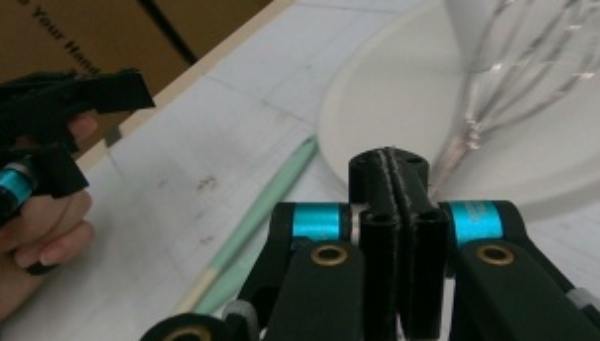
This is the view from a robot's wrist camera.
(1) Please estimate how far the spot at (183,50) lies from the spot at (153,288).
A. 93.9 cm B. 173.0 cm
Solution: B.
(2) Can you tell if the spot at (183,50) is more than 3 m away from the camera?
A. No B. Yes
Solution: A.
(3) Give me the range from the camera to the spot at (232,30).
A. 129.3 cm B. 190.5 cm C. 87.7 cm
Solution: B.
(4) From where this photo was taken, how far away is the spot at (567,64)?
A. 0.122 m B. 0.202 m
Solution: B.
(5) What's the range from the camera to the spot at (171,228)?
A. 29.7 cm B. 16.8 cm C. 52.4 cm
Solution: A.
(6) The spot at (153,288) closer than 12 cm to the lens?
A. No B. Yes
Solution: A.
